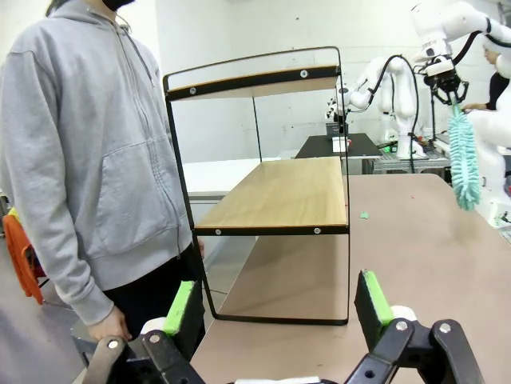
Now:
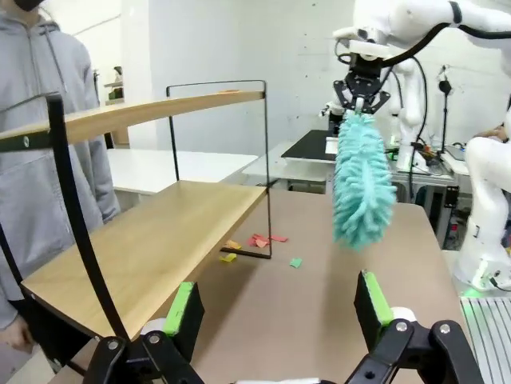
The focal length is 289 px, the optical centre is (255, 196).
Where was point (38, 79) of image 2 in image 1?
[133, 71]
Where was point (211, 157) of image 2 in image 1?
[238, 161]
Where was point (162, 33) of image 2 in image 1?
[169, 53]
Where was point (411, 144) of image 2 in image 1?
[408, 134]
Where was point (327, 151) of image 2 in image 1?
[335, 150]
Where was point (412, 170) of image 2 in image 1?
[412, 156]
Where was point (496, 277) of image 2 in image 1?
[505, 216]
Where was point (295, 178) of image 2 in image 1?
hidden
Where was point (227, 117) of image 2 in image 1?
[228, 132]
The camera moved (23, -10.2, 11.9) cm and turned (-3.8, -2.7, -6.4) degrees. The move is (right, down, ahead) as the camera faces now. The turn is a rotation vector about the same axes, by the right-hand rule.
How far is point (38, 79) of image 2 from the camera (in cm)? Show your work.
In image 1: (133, 71)
Lens distortion: too large to triangulate
Depth: about 43.2 cm
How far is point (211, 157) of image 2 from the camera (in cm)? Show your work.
In image 1: (238, 161)
Lens distortion: small
Corrected for the turn = (238, 161) rotated by (3.8, 2.7, 6.4) degrees = (257, 141)
Disparity in x = 257 - 211 = 46 px
Pixels from centre = 257 - 255 = 2 px
Depth = (focal length * move right - pixels from centre * move ahead) / disparity = (289 * 23 - 2 * 11.9) / 46 = (6647 - 23.8) / 46 = 6623.2 / 46 = 144.0 cm
